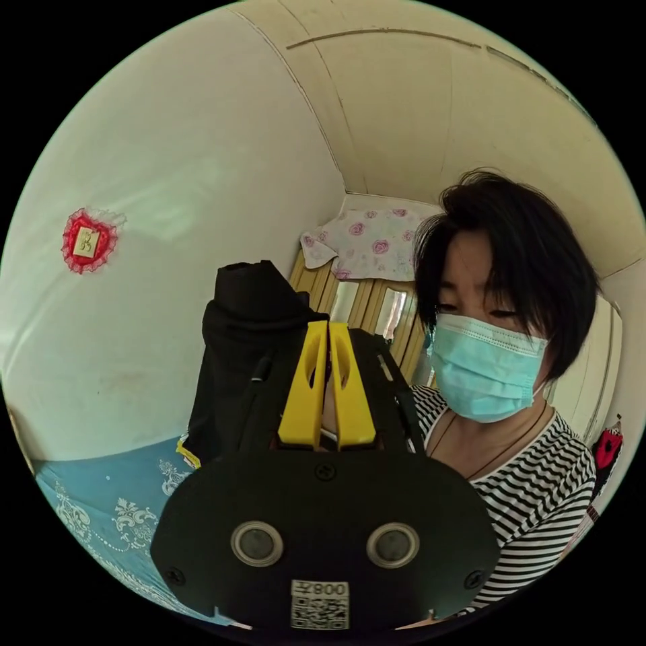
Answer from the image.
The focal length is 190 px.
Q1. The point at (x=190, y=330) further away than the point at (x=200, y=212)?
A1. yes

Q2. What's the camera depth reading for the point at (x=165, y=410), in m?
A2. 1.21

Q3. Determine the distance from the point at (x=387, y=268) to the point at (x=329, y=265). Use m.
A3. 0.69

